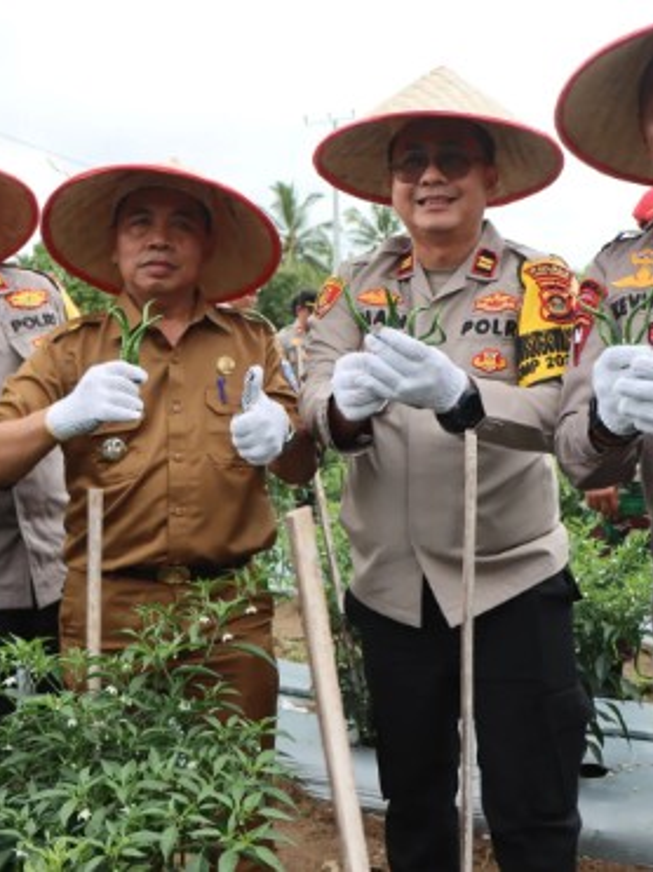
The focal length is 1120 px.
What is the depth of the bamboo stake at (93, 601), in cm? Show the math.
Edges: (95, 487), (92, 691)
Real size ~ 37.6 cm
Size in the image = sqrt((95 - 92)**2 + (691 - 487)**2) = 204 px
Depth = focal length * real size / size in the image = 1120 * 37.6 / 204 = 206.4 cm
